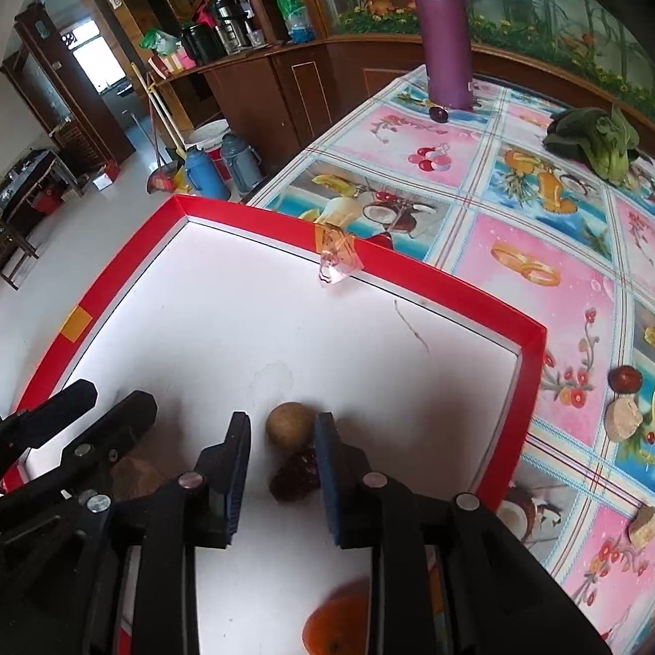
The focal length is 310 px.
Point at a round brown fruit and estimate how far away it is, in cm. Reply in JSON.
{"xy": [289, 423], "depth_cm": 12.3}
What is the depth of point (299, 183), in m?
0.228
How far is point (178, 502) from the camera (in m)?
0.068
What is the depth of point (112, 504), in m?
0.065
